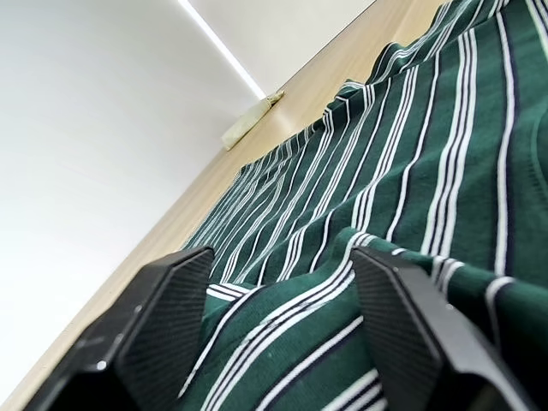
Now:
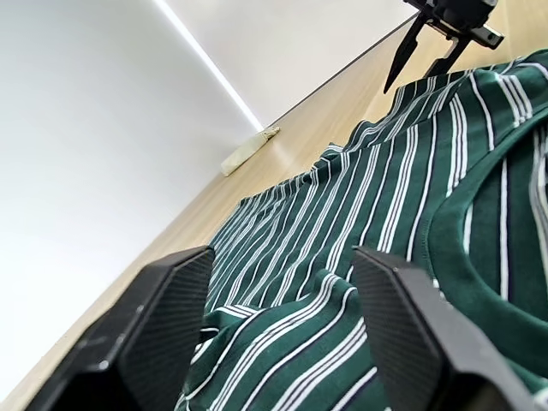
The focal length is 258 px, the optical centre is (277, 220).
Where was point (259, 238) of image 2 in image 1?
[261, 204]
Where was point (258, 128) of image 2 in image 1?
[260, 96]
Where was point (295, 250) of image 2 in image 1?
[307, 212]
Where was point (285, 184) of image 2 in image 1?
[291, 139]
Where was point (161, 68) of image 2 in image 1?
[151, 36]
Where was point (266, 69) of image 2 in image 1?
[266, 30]
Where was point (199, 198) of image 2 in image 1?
[201, 177]
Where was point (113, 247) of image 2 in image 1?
[113, 231]
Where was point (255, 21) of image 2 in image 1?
out of view
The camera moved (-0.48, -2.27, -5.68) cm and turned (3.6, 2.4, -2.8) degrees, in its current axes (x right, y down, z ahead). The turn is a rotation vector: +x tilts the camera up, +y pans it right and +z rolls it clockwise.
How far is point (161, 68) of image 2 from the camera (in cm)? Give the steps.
In image 1: (151, 36)
Lens distortion: small
Without the rotation = (151, 36) rotated by (-3.6, -2.4, 2.8) degrees = (152, 50)
Parallax in y = 50 - 68 = -18 px
Pixels from centre = 50 - 220 = -170 px
Depth = (focal length * move down - pixels from centre * move ahead) / parallax = (258 * (-2.27) - (-170) * (-5.68)) / (-18) = (-585.66 - 965.6) / (-18) = -1551.26 / (-18) = 86.2 cm
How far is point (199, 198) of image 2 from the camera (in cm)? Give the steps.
In image 1: (201, 177)
Lens distortion: small
Without the rotation = (201, 177) rotated by (-3.6, -2.4, 2.8) degrees = (192, 189)
Parallax in y = 189 - 198 = -9 px, too small to triangulate
Depth by eye: about 84.9 cm
